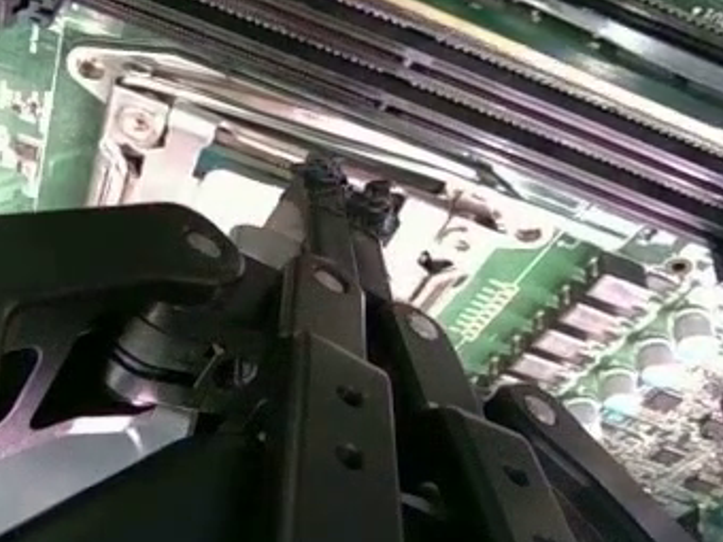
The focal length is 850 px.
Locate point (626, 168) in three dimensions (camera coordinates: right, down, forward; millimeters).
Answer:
(49, -19, 163)

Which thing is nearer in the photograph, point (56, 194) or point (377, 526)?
point (377, 526)

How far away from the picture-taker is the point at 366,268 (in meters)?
0.140

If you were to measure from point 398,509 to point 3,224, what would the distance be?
54 millimetres

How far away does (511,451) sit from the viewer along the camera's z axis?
0.098m

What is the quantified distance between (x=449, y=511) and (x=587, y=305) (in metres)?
0.102

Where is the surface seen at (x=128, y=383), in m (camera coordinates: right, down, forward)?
(-0.030, 0.015, 0.106)

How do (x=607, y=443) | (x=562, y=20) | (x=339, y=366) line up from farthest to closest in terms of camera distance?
(x=607, y=443) → (x=562, y=20) → (x=339, y=366)

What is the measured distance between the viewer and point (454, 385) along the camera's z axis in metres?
0.118

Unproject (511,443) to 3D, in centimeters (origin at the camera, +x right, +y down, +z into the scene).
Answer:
(1.7, 2.0, 10.1)

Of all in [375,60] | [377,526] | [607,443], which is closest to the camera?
[377,526]

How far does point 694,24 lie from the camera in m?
0.142

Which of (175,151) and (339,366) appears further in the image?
(175,151)

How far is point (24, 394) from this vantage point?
97mm

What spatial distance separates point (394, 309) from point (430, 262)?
0.183ft

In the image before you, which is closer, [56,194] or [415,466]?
[415,466]

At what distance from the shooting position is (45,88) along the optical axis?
164 millimetres

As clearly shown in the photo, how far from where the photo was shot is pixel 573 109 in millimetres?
153

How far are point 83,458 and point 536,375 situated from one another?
0.418ft

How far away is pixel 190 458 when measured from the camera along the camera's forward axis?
81 millimetres

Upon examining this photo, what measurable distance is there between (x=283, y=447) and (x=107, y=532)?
1.9 centimetres

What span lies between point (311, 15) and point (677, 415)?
14.2 centimetres

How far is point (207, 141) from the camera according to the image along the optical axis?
6.36 inches
